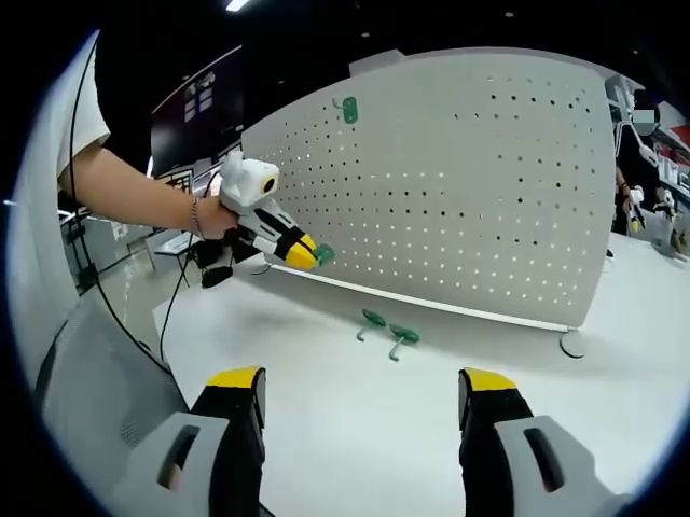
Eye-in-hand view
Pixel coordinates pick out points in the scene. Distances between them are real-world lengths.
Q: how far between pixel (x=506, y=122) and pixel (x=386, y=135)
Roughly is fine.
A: I get 16 cm.
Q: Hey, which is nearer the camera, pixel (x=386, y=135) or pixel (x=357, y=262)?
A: Pixel (x=386, y=135).
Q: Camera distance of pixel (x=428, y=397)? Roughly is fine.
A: That's 20 cm.
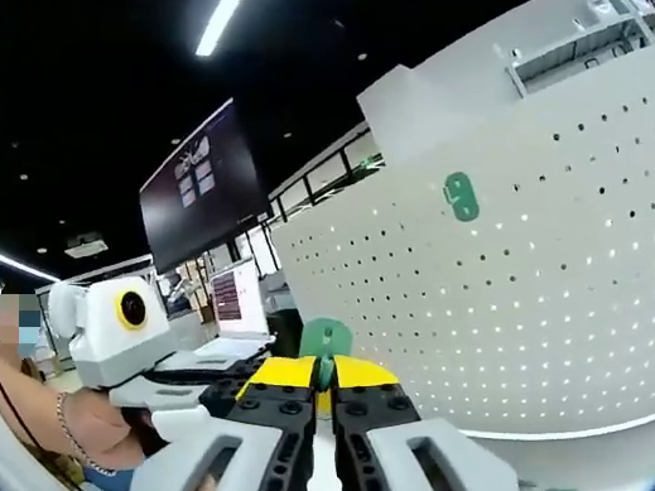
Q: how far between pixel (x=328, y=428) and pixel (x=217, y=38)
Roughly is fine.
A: I get 205 cm.
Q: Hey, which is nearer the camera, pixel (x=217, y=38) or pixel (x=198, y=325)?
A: Pixel (x=217, y=38).
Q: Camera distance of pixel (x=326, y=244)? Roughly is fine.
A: That's 37 cm.
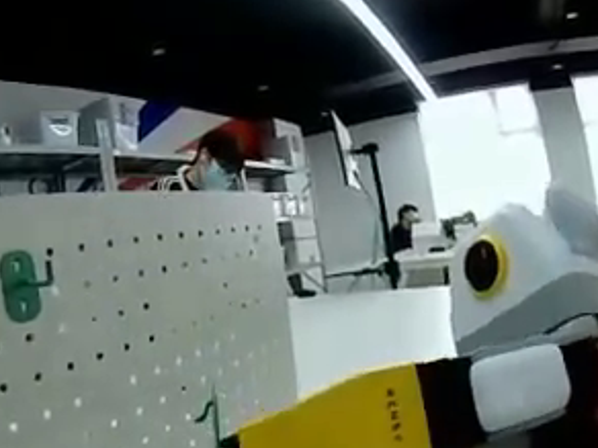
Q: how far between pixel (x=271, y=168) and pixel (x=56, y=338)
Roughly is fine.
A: I get 404 cm.
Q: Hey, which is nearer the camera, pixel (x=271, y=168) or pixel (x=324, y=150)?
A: Pixel (x=271, y=168).
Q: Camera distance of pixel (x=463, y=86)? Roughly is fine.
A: That's 519 cm.
